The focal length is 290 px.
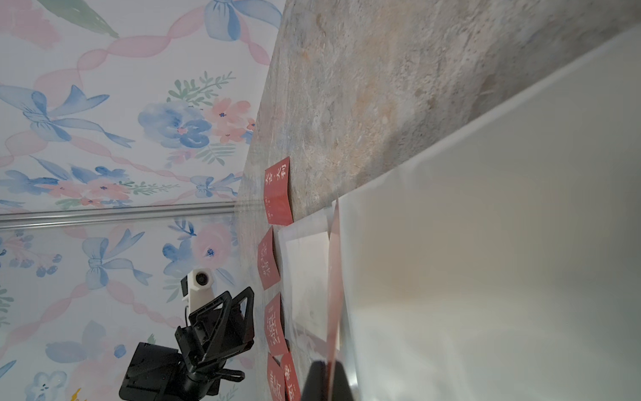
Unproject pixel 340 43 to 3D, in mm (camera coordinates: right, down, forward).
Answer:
(19, -133, 266)

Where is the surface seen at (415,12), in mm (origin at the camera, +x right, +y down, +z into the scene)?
(59, -108, 178)

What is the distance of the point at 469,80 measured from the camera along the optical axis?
145mm

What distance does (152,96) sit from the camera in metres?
0.541

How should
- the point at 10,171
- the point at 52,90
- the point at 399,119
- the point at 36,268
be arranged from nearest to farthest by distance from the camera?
the point at 399,119 < the point at 52,90 < the point at 10,171 < the point at 36,268

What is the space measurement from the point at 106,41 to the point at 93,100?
0.134m

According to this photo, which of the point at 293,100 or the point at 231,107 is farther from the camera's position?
the point at 231,107

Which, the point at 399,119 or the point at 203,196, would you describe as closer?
the point at 399,119

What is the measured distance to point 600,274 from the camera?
8.8 cm

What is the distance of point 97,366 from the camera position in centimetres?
75.0

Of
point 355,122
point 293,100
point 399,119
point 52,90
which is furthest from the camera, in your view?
point 52,90

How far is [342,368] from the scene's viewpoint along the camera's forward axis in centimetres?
8.6

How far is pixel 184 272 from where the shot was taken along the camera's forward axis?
90.5 cm

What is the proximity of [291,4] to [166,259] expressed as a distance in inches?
31.40

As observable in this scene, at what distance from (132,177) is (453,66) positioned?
2.681 feet

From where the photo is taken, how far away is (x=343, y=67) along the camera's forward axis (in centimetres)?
26.2

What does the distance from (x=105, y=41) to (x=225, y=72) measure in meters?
0.165

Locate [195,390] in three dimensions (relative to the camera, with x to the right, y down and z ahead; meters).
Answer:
(-0.191, 0.274, 0.438)

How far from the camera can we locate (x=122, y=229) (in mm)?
896

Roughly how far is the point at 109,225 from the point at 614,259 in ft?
3.555

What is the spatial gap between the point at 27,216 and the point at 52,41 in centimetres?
62.5

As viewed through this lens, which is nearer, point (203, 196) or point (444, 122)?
point (444, 122)

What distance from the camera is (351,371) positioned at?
22.4 centimetres
